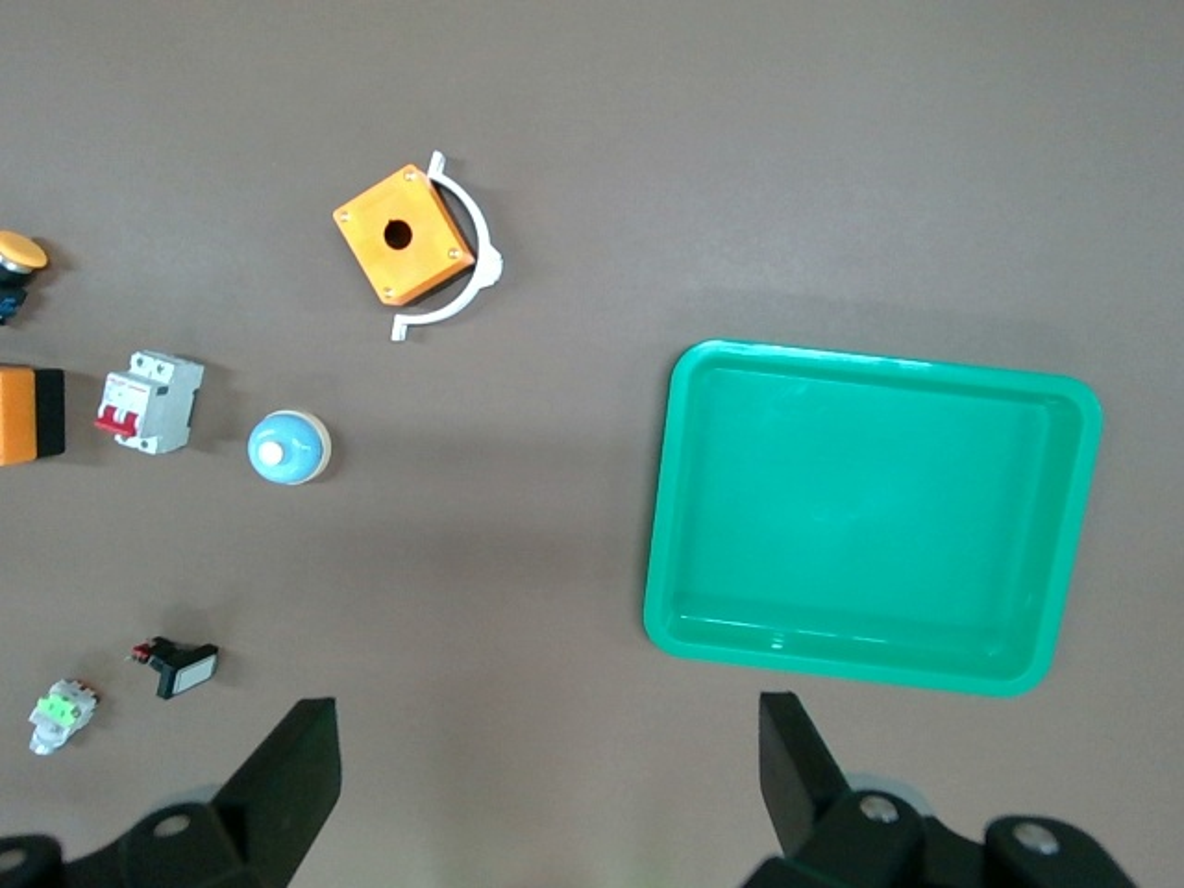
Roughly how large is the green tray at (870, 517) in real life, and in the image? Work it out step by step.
True span ~ 33.1 cm
Edges: (657, 491), (1078, 541)
Span in the image = sqrt((1078 - 657)**2 + (541 - 491)**2) = 424 px
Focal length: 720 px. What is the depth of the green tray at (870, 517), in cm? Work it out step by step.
Depth = focal length * true span / span in the image = 720 * 33.1 / 424 = 56.2 cm
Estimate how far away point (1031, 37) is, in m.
0.53
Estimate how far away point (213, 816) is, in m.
0.11
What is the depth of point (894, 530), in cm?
58.9
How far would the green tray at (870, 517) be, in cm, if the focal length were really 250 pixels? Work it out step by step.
Depth = focal length * true span / span in the image = 250 * 33.1 / 424 = 19.5 cm
